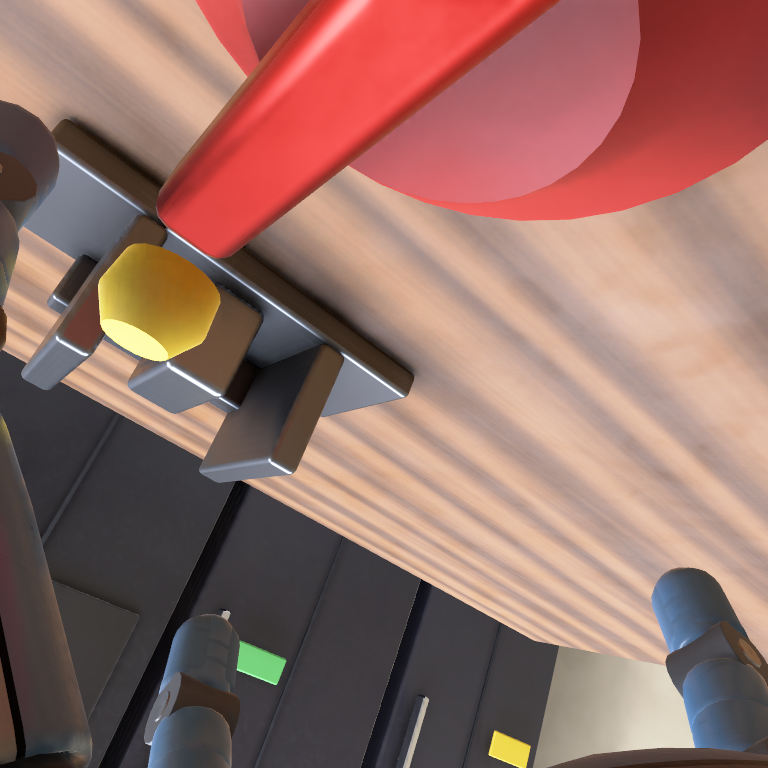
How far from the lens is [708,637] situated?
0.586 feet

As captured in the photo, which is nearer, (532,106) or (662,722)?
(532,106)

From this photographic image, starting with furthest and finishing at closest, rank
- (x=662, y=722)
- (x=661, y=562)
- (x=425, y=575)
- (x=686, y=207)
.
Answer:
(x=662, y=722) → (x=425, y=575) → (x=661, y=562) → (x=686, y=207)

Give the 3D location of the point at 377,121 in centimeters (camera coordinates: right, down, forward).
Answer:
(-0.1, -2.8, 7.0)

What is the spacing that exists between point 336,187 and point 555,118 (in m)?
0.141

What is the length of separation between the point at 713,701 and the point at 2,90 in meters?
0.297

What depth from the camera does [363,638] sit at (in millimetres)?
2281

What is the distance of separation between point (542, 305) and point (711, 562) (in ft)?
0.822

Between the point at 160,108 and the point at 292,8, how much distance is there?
14.9 cm

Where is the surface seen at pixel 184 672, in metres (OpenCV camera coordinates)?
(-0.059, 0.085, 0.191)

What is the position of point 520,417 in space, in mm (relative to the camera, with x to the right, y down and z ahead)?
(66, 16, 314)

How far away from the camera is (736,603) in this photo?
0.438 m

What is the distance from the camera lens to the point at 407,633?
2.471m

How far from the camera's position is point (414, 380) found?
319 mm

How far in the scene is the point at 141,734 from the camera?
180.6cm

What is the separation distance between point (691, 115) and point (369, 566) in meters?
2.360

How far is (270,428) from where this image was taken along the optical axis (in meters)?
0.275

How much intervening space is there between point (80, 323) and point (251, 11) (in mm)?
165

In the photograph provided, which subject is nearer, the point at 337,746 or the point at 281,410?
the point at 281,410

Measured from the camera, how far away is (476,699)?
254.0 cm

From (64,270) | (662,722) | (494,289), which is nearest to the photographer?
(494,289)

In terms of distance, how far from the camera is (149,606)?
6.117 feet

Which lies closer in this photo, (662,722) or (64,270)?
(64,270)
